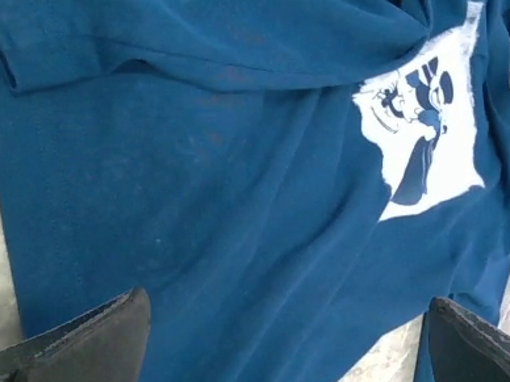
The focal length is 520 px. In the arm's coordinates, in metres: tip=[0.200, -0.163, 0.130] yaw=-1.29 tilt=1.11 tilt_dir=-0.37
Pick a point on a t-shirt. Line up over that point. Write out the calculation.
T-shirt: at (270, 137)
Going straight down, the gripper lands at: (92, 268)
Offset right in the image: about 0.100 m
Offset up in the image: about 0.065 m
Image right, in the arm's axes = (cos(yaw), sin(yaw)) = (cos(-1.29), sin(-1.29)) = (0.277, -0.961)
Image up, in the arm's axes = (-sin(yaw), cos(yaw)) = (0.961, 0.277)
Move = offset right * image right + offset up * image up = 0.100 * (0.277, -0.961) + 0.065 * (0.961, 0.277) = (0.090, -0.078) m
Target = tip + move = (0.200, -0.163) + (0.090, -0.078) = (0.290, -0.241) m
Length of the move = sqrt(0.090^2 + (-0.078)^2) = 0.119 m
Lined up before moving (within 0.02 m)? 0.119 >= 0.02, so no
